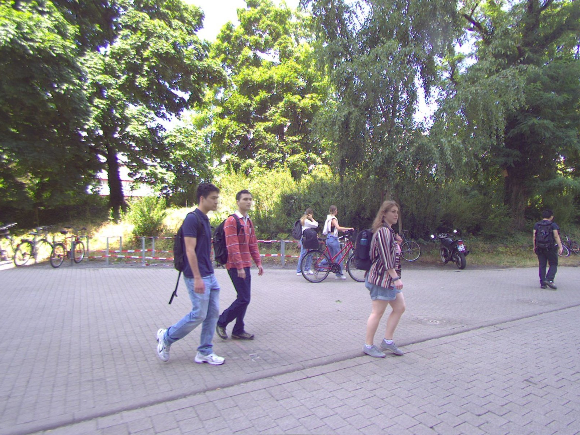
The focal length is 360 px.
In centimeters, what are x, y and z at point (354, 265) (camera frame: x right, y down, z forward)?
(72, 51, 395)

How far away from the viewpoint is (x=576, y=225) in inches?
691

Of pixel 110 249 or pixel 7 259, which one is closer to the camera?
pixel 7 259

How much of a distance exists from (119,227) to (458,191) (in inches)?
577

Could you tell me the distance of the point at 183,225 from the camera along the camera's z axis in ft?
11.4

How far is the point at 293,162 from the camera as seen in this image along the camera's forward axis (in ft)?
70.3

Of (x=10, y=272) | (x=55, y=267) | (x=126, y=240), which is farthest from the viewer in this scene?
(x=126, y=240)

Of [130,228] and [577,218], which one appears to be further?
[577,218]

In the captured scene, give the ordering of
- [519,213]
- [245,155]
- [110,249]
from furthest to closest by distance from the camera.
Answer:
[245,155] → [519,213] → [110,249]

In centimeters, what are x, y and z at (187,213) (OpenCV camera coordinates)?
(-101, -4, 356)

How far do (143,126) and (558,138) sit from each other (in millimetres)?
16139

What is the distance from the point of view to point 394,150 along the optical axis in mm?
9974

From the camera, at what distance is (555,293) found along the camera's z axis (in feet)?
24.1

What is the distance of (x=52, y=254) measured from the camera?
35.8 ft

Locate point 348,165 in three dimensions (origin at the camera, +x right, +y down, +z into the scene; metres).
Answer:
(1.89, -1.58, 11.35)

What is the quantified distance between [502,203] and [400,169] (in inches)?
292

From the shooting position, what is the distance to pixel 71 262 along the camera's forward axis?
9880 millimetres

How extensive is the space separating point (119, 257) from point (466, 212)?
13111mm

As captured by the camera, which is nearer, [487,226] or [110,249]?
[110,249]

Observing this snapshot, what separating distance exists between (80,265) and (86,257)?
172cm

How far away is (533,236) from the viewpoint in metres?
8.23

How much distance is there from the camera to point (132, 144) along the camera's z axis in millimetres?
18560

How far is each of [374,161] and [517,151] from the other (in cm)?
869
